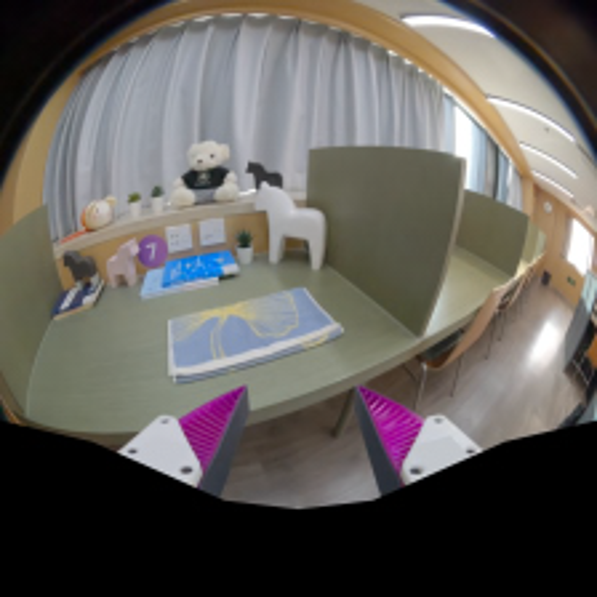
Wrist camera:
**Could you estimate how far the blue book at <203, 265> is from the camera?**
Roughly 69.6 centimetres.

